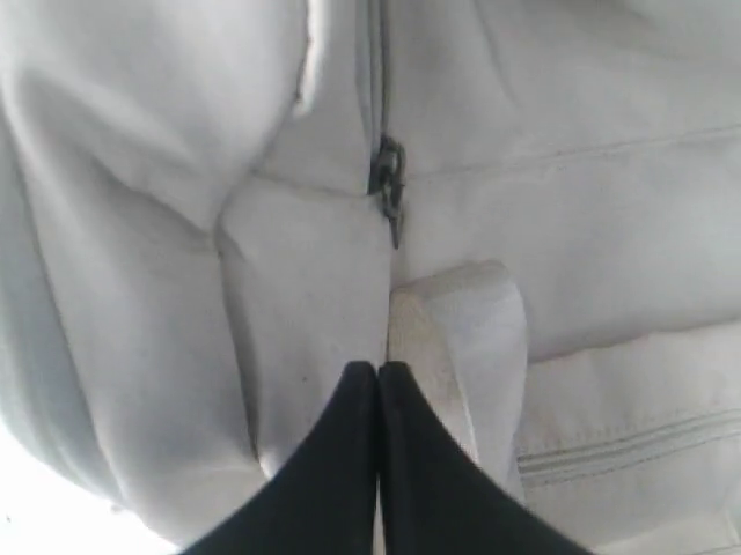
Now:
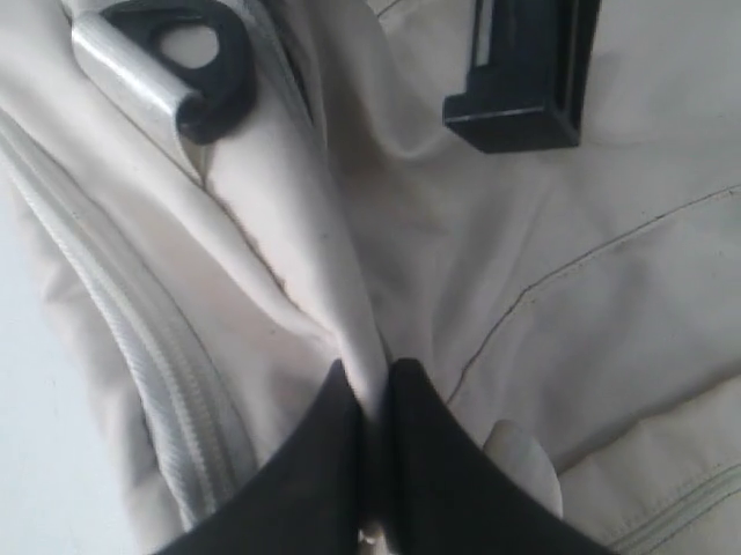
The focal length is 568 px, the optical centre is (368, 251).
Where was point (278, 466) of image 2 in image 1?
on the gripper
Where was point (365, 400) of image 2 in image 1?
moved
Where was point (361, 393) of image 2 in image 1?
moved
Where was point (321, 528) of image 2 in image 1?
on the gripper
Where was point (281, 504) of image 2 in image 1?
on the gripper
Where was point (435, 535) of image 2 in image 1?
on the gripper
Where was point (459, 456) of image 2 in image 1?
on the gripper
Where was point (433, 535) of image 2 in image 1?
on the gripper
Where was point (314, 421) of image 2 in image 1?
on the gripper
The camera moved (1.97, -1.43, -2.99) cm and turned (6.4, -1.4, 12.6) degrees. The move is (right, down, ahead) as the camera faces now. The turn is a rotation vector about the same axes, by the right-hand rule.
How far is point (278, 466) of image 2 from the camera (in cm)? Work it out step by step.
Match in image 1: it moves with the camera, so can't triangulate
Depth ≈ 7.8 cm
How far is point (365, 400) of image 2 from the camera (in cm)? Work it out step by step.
Match in image 1: it moved, so can't triangulate
Depth ≈ 9.9 cm
